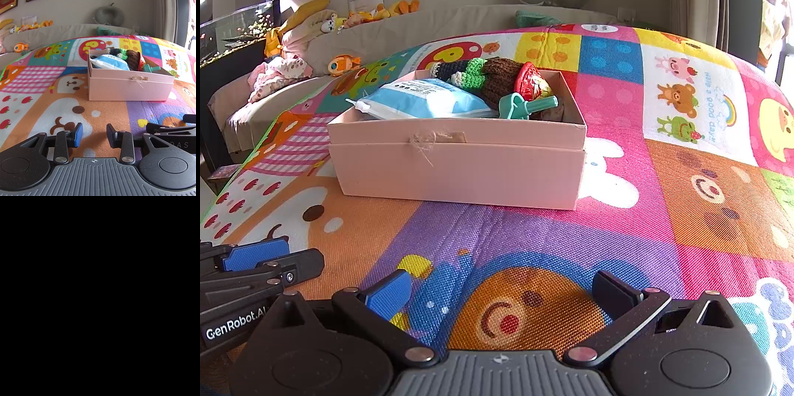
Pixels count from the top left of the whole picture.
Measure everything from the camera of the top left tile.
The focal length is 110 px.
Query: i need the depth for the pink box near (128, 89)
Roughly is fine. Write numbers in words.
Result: Twenty-two centimetres
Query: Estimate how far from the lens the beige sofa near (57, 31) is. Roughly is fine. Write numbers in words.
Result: One hundred two centimetres
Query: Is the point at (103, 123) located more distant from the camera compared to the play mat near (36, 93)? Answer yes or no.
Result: No
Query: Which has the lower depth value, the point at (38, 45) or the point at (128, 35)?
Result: The point at (128, 35)
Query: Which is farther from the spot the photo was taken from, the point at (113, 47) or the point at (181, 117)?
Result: The point at (113, 47)
